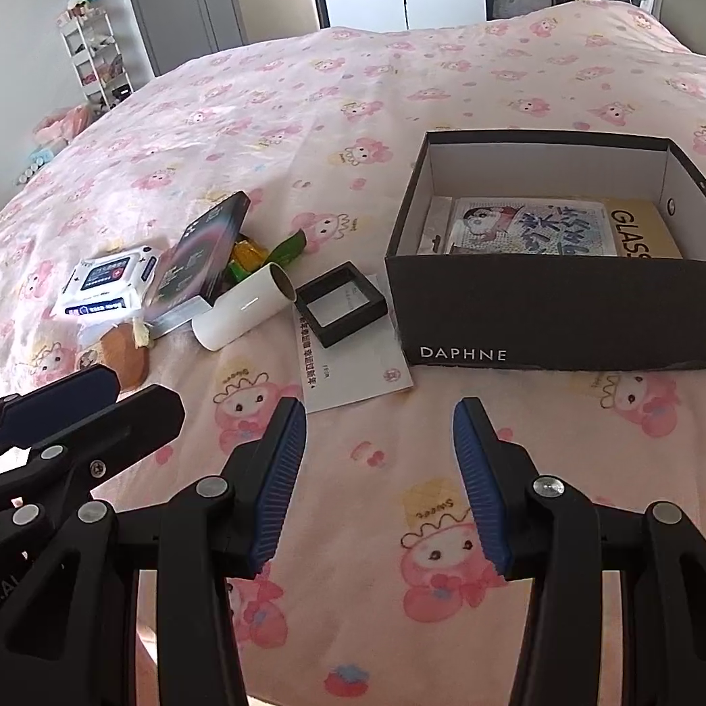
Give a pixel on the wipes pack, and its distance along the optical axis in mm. (x=104, y=285), 426 mm
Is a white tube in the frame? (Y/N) Y
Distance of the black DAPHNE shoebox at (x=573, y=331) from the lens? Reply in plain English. I'd say 291 mm.
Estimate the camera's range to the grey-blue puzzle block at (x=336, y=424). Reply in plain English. This image doesn't seem to have a grey-blue puzzle block in it.
